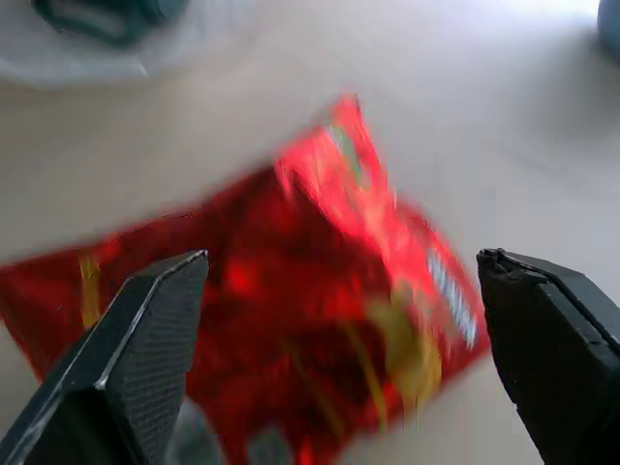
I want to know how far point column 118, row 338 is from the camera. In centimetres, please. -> Somewhere near 6 centimetres.
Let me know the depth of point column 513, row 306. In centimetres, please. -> It's about 8 centimetres away.
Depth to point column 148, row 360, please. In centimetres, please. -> 7 centimetres, roughly.
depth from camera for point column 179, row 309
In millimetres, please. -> 81 millimetres, roughly.
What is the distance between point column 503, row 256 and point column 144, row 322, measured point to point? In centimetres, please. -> The distance is about 8 centimetres.
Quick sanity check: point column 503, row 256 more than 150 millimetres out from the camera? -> nope
